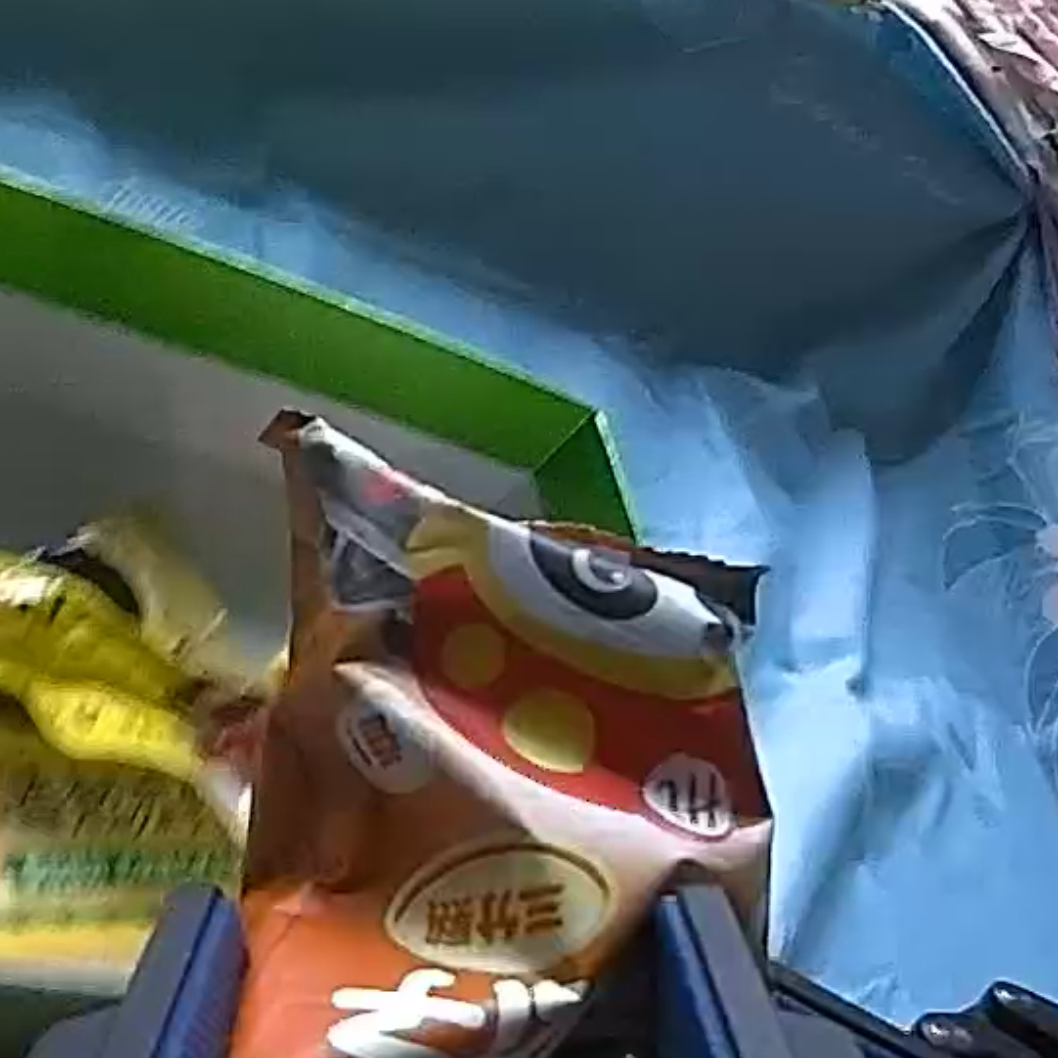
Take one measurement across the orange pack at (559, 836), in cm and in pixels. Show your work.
Actual span: about 5.5 cm
Edges: (252, 814), (767, 852)
Apparent span = sqrt((767 - 252)^2 + (852 - 814)^2) = 516 px
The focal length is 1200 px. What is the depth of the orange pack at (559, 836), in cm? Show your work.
Distance from the camera = focal length * actual span / apparent span = 1200 * 5.5 / 516 = 12.8 cm
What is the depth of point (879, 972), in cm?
42.1
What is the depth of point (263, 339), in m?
0.33
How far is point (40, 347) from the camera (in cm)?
31.3
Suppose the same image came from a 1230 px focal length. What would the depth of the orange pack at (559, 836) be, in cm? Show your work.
Distance from the camera = focal length * actual span / apparent span = 1230 * 5.5 / 516 = 13.1 cm
